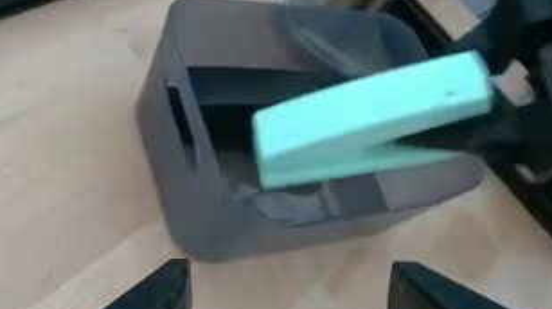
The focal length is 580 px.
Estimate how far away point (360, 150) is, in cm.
29.7
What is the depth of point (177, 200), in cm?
32.7
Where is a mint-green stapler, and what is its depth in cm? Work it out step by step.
Location: (374, 117)
Edge pixels: (257, 154), (496, 95)
Span in the image = sqrt((496 - 257)^2 + (154 - 95)^2) = 246 px
True span: about 11.6 cm
Depth = focal length * true span / span in the image = 580 * 11.6 / 246 = 27.3 cm
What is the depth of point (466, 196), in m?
0.48
